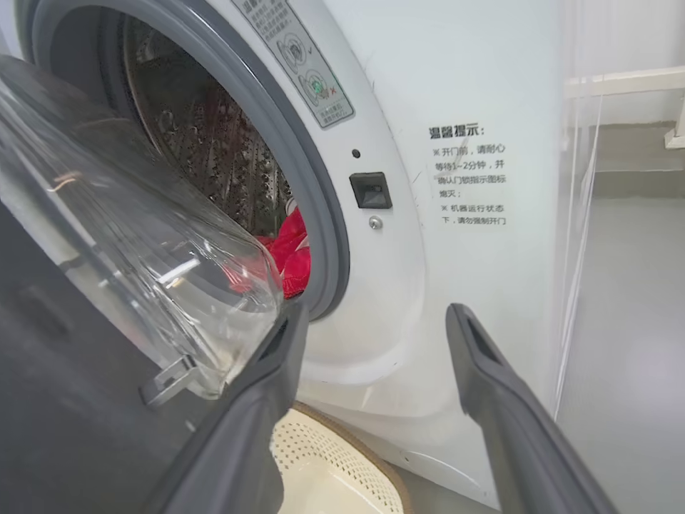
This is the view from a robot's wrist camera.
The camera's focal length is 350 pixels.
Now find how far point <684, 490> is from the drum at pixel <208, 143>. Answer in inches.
roughly 30.3 inches
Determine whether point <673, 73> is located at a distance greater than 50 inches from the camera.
no
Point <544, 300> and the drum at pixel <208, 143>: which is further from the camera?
the drum at pixel <208, 143>
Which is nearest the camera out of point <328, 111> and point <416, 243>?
point <328, 111>
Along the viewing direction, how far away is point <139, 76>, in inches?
roughly 15.1 inches
